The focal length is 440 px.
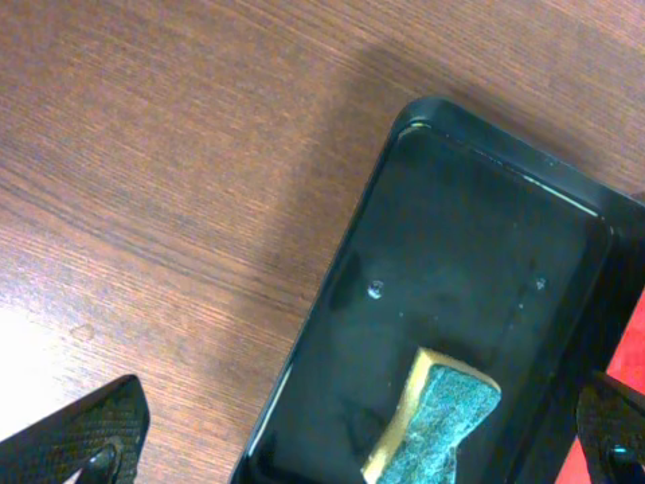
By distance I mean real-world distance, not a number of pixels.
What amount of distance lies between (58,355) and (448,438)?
0.805ft

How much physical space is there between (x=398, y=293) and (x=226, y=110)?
16.1 cm

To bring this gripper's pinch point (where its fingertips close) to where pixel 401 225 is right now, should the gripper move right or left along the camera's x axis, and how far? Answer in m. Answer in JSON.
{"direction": "right", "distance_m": 0.044}

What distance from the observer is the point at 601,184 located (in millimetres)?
252

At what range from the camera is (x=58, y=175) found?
0.279 metres

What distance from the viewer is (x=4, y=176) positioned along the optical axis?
0.277m

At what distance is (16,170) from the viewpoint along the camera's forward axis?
27.8cm

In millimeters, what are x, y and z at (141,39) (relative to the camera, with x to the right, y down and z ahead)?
(-110, -124, 278)

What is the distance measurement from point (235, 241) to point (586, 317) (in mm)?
242

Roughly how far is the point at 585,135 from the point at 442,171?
0.110 m

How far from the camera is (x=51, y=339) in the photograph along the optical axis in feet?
0.924

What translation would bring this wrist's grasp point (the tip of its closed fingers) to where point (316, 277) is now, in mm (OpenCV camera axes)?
(-12, -11, 192)

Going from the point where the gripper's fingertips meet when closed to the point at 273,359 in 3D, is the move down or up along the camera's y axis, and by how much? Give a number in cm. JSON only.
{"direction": "down", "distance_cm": 4.3}

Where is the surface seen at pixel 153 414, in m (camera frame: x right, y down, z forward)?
(-0.106, 0.110, 0.286)

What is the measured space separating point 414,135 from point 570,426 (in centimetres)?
21.3

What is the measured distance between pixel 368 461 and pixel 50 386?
20.5 centimetres

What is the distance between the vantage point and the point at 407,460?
26.5 cm

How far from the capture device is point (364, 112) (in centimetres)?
28.5

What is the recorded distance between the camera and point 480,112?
0.946 feet

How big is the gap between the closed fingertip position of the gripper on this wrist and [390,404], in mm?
212

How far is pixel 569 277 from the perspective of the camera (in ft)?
0.952

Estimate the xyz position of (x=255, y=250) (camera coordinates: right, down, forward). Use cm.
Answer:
(-4.2, 0.6, 28.5)
